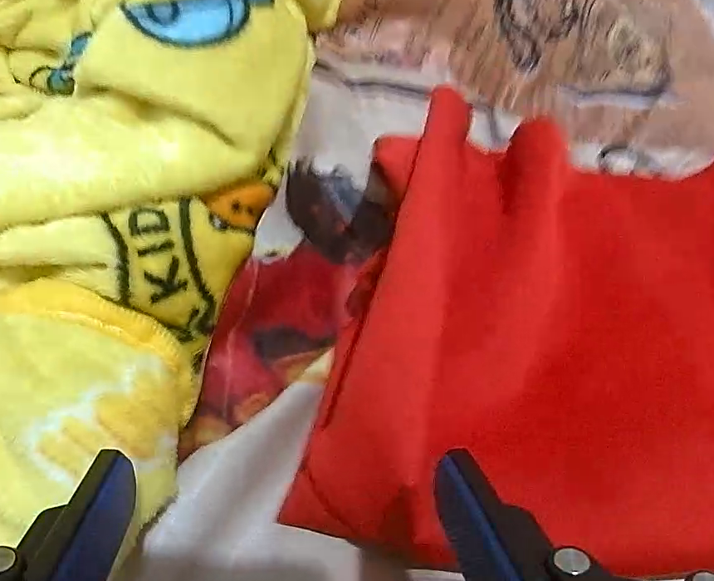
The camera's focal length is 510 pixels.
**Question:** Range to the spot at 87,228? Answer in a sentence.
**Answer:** The range from the camera to the spot at 87,228 is 14.5cm.

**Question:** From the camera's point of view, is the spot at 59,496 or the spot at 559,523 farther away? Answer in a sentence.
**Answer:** Looking at the spot at 559,523 and the spot at 59,496, the one further back is the spot at 559,523.

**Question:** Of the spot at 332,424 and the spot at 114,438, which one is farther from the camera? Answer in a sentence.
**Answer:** For the spot at 114,438 versus the spot at 332,424, the deeper object is the spot at 332,424.

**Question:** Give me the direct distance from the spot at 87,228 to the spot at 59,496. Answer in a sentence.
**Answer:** Going straight from the spot at 87,228 to the spot at 59,496 covers 8.4cm.

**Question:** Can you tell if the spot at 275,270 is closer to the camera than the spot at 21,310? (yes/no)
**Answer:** No

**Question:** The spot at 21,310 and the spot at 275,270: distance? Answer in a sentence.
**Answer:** Going straight from the spot at 21,310 to the spot at 275,270 covers 10.2cm.

